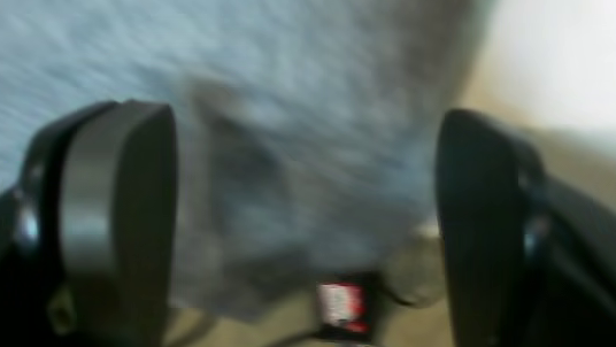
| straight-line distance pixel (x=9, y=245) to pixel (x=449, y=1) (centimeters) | 9 |
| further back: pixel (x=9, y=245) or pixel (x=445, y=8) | pixel (x=445, y=8) |
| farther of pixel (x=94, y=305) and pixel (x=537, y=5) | pixel (x=537, y=5) |
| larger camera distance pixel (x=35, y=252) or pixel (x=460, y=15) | pixel (x=460, y=15) |
